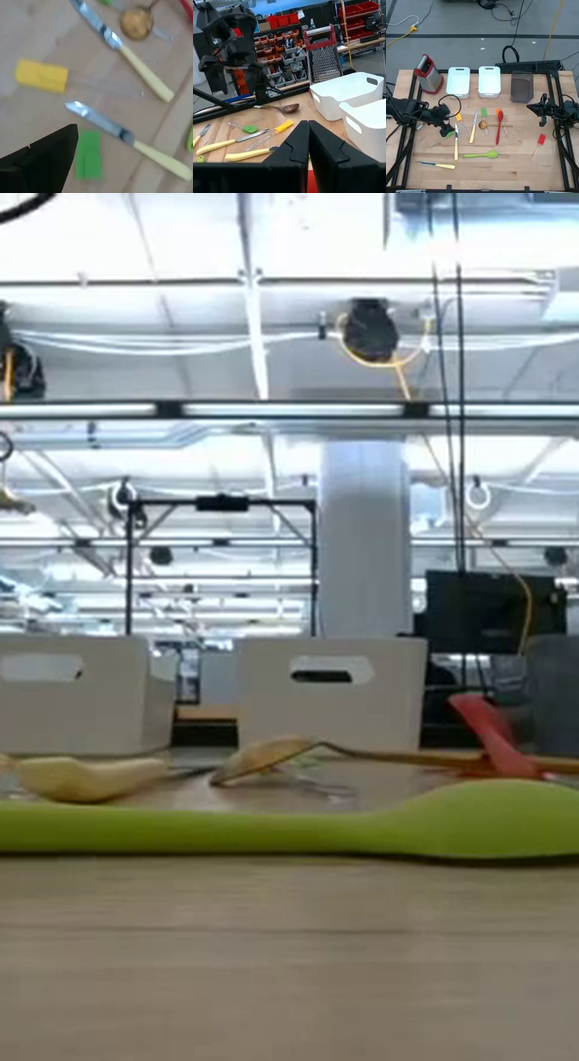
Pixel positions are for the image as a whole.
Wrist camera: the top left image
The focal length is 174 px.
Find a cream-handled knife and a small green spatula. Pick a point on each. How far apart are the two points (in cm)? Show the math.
Cream-handled knife: at (125, 140), depth ~ 23.8 cm
Small green spatula: at (89, 160), depth ~ 21.9 cm
Difference across the image ~ 5.1 cm
Depth difference = 23.8 - 21.9 = 1.9 cm
Straight-line distance = sqrt(difference across the image**2 + depth difference**2) = sqrt(5.1**2 + 1.9**2) = 5.4 cm
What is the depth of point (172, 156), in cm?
26.3
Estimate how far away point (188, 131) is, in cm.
27.9
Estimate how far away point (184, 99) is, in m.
0.28
